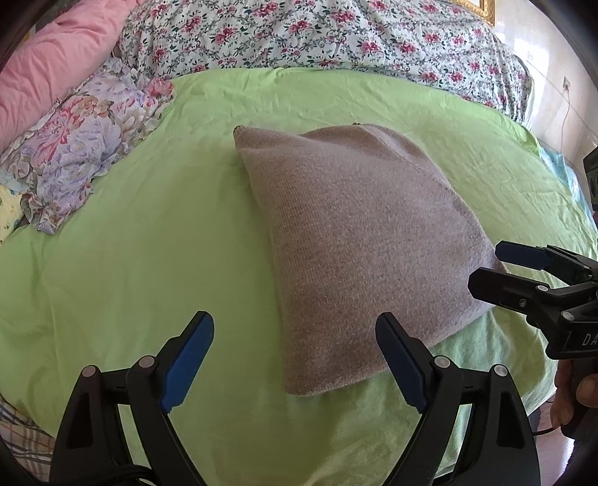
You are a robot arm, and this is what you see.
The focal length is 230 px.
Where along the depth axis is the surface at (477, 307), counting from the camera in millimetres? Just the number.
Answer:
152
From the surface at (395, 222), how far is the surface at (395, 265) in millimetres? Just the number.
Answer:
39
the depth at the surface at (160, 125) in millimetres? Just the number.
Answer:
399
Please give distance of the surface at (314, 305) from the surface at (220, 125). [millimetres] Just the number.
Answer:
398
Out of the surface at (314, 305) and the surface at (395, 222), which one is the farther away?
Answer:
surface at (395, 222)
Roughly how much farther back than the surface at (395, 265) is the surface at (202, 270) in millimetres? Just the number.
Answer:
56
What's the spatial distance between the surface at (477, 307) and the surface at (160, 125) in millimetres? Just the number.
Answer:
624
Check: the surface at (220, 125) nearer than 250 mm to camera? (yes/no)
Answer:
no
